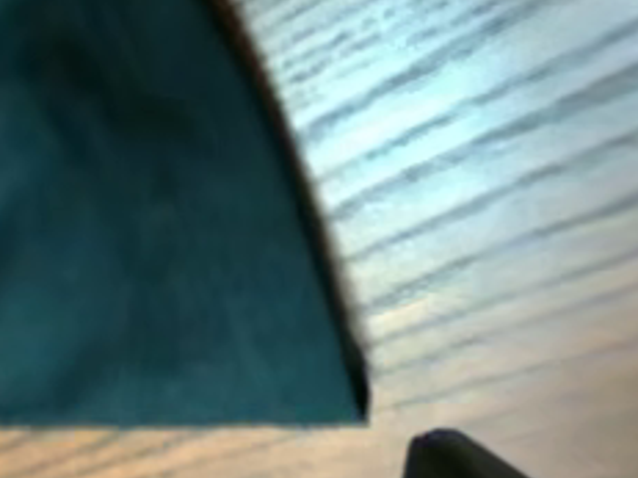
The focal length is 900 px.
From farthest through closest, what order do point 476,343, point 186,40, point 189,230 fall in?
point 476,343 > point 189,230 > point 186,40

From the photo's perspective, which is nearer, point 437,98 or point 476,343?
point 437,98

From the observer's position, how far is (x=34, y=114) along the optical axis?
0.139 m

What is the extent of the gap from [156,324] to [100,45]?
62 millimetres

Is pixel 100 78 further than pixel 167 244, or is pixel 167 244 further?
pixel 167 244

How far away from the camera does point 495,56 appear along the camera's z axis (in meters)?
0.133

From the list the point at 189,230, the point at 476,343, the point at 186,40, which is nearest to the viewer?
the point at 186,40

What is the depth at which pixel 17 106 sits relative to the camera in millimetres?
138

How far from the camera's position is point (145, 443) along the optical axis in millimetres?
208

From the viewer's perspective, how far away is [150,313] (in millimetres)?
170

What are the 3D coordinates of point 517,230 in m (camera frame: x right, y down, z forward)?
(0.031, -0.002, 0.157)

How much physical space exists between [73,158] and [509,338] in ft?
0.279

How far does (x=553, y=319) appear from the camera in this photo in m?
0.171

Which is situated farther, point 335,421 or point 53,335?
point 335,421

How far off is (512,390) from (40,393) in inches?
3.70

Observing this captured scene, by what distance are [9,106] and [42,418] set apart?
85 mm

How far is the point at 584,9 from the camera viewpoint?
5.02 inches

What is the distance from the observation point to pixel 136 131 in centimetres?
14.2

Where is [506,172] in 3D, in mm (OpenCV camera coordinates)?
(28, -11, 148)

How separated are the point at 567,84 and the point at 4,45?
8.3cm

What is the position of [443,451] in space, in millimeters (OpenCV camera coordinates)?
(11, 20, 92)

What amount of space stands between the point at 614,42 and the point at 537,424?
0.289ft

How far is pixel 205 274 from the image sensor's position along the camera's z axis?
6.47 inches
